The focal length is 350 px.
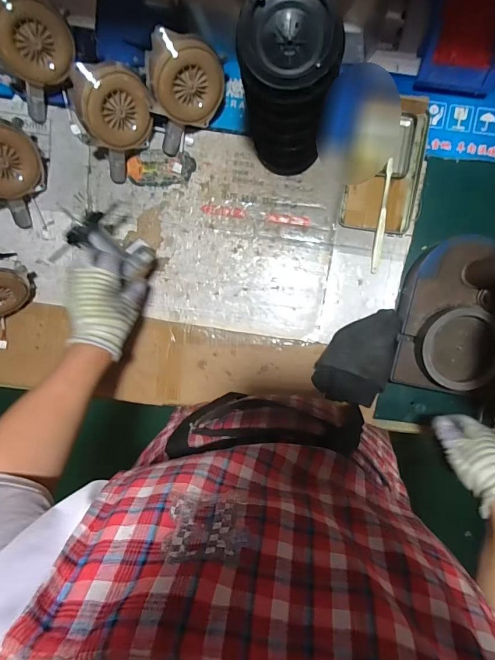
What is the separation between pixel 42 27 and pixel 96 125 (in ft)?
0.482

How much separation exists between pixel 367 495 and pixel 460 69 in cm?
63.3

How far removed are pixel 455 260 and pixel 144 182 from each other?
52.0 cm

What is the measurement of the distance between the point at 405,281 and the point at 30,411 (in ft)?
1.867

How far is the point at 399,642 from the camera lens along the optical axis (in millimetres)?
145

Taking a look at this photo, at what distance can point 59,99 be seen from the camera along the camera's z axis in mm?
619

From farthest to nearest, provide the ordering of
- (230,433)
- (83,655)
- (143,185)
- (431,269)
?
(143,185)
(431,269)
(230,433)
(83,655)

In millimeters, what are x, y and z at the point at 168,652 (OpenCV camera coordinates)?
(-32, 132, 137)

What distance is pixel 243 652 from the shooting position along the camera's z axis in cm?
14.2

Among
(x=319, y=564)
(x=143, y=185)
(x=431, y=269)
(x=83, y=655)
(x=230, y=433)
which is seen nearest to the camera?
(x=83, y=655)

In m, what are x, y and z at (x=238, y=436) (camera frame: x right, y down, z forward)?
(-0.008, 0.112, 0.361)

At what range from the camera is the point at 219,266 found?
2.069 ft

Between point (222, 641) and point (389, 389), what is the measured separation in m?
0.541

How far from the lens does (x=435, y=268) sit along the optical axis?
21.61 inches

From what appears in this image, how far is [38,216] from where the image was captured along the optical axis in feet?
2.129

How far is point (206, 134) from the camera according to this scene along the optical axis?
2.013 ft

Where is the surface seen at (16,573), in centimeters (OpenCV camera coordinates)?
(-11.5, 12.3, 17.9)

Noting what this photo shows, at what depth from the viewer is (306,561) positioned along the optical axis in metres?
0.180

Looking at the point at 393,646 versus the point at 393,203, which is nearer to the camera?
the point at 393,646

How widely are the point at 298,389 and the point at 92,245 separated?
0.398 m

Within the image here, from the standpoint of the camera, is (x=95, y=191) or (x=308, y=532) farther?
(x=95, y=191)

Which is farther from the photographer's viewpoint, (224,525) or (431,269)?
(431,269)

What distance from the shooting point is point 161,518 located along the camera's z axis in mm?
193
